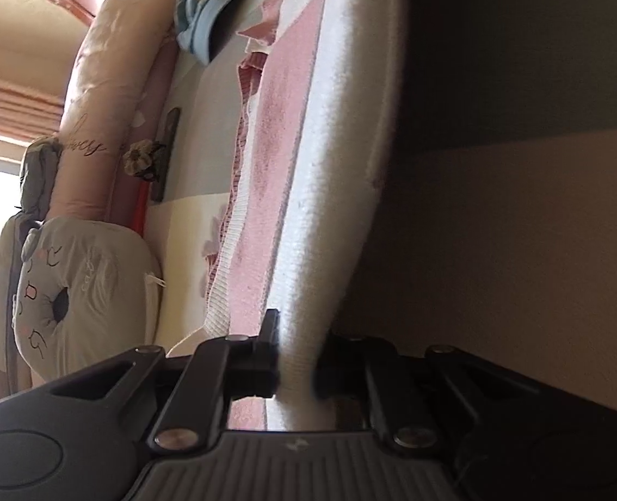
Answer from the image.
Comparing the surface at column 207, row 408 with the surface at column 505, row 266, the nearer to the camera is the surface at column 207, row 408.
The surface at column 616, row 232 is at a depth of 10 cm.
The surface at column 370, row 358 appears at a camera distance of 9 cm.
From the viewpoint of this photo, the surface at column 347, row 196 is 10 cm away.
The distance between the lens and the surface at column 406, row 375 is 9 cm.
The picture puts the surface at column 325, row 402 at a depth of 10 cm.
